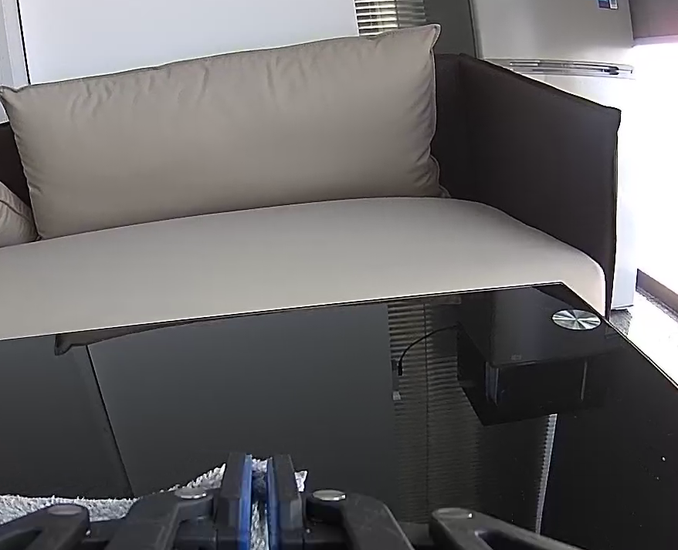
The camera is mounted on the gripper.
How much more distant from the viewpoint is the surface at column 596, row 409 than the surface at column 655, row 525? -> 0.098 m
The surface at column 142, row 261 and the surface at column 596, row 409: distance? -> 0.823 m
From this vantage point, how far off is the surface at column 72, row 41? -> 1.419 m
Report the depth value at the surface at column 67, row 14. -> 1.389 m
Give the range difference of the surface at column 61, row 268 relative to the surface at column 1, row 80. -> -0.447 m
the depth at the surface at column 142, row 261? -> 0.967 m
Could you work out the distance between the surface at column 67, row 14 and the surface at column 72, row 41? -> 0.086 m
